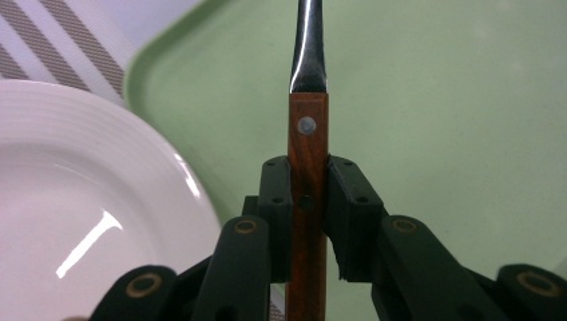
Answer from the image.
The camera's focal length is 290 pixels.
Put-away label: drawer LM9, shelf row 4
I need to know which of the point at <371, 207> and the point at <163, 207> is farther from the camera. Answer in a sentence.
Of the point at <371, 207> and the point at <163, 207>, the more distant from the viewpoint is the point at <163, 207>.
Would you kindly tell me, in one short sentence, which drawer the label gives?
The label gives drawer LM9.
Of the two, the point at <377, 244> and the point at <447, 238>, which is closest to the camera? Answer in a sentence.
Between the point at <377, 244> and the point at <447, 238>, the one that comes first in depth is the point at <377, 244>.
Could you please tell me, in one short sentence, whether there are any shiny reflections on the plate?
Yes, there are bright reflections of light on the plate.
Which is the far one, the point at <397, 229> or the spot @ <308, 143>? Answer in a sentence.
Measured from the camera, the farther of the point at <397, 229> and the spot @ <308, 143> is the spot @ <308, 143>.
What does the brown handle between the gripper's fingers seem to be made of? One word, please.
Wood
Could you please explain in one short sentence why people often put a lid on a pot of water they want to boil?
A lid keeps heat in, so the water boils sooner.
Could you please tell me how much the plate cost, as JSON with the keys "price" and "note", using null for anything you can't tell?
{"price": null, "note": "The photo doesn't show what the plate cost."}
